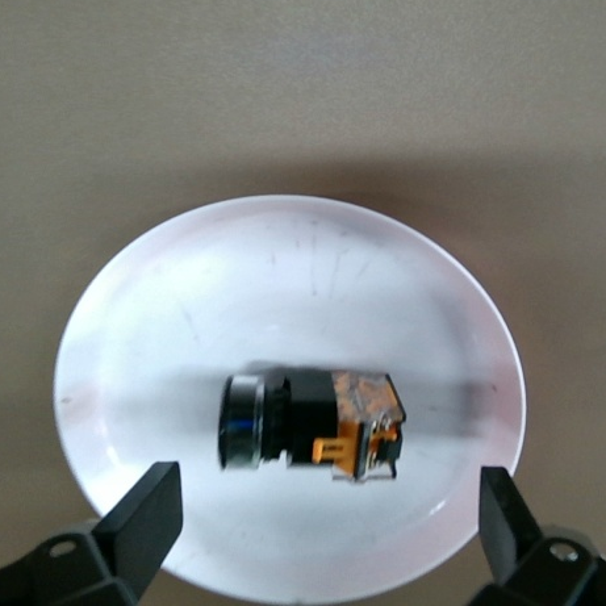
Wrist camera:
Determine the lateral and vertical displacement of the end effector required to align it with the orange switch located at 310,422 in the gripper frame.
1 cm left / 1 cm up
How far forward must the end effector still travel before its fingertips draw level with the orange switch located at 310,422?
Options: 2 cm | 4 cm
2 cm
